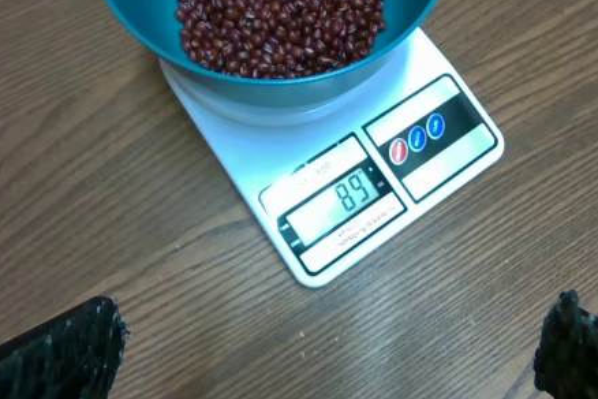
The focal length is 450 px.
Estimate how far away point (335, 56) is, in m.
0.246
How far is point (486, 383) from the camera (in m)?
0.245
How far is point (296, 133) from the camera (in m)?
0.258
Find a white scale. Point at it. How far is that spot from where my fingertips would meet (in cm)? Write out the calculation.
Where the fingertips would meet: pixel (334, 323), depth ≈ 9.5 cm
White scale: pixel (342, 166), depth ≈ 25.6 cm
Ahead = object depth - fingertip depth = 25.6 - 9.5 = 16.1 cm
Right of the fingertips ≈ 0.3 cm
Down from the fingertips ≈ -3.4 cm
Straight-line distance = sqrt(ahead^2 + right^2 + down^2) = sqrt(16.1^2 + 0.3^2 + (-3.4)^2) = 16.5 cm
